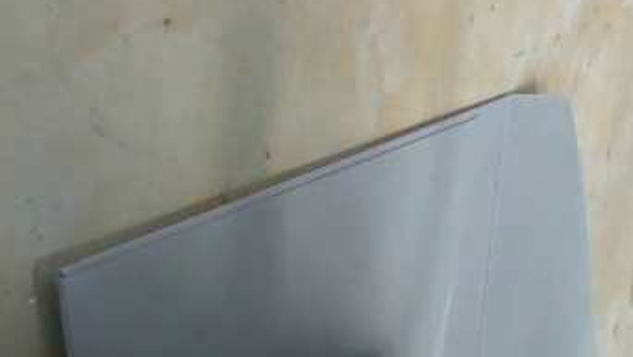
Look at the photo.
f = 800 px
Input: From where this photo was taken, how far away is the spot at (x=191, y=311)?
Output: In camera coordinates, the spot at (x=191, y=311) has a depth of 10.2 cm.
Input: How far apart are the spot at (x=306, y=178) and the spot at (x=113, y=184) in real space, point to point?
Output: The Euclidean distance from the spot at (x=306, y=178) to the spot at (x=113, y=184) measures 3.4 cm.
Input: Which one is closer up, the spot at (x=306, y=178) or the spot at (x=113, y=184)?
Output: In the comparison between the spot at (x=306, y=178) and the spot at (x=113, y=184), the closer to the camera is the spot at (x=113, y=184).
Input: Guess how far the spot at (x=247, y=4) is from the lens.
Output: The z-distance from the camera to the spot at (x=247, y=4) is 10.2 cm.
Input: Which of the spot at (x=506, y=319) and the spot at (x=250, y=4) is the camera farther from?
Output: Of the spot at (x=506, y=319) and the spot at (x=250, y=4), the more remote from the camera is the spot at (x=506, y=319).
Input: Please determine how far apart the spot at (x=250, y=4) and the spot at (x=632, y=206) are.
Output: As the crow flies, the spot at (x=250, y=4) to the spot at (x=632, y=206) is 21.0 cm.
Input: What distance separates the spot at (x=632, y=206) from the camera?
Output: Measured from the camera, the spot at (x=632, y=206) is 27.3 cm away.
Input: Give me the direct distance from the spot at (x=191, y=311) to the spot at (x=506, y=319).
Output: A string stretched from the spot at (x=191, y=311) to the spot at (x=506, y=319) would measure 10.7 cm.
